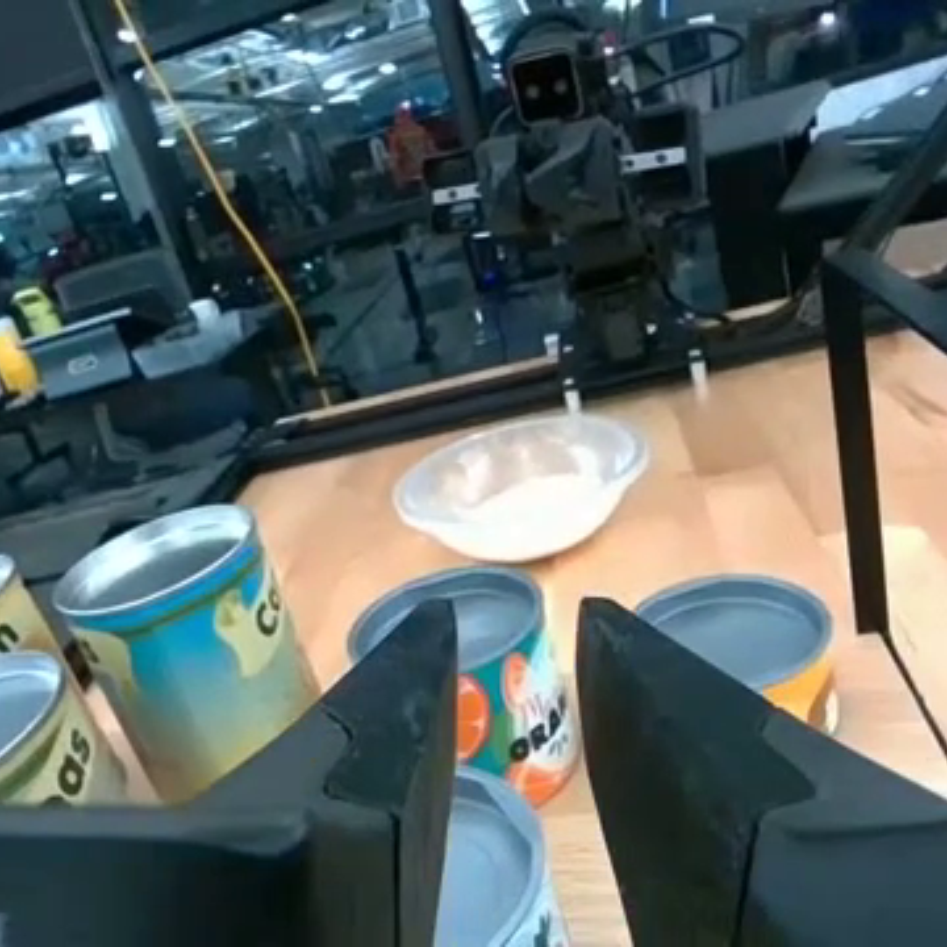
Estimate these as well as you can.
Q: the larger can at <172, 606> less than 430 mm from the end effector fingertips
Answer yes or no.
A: Yes.
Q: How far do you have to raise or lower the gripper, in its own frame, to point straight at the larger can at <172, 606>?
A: Down 70 mm.
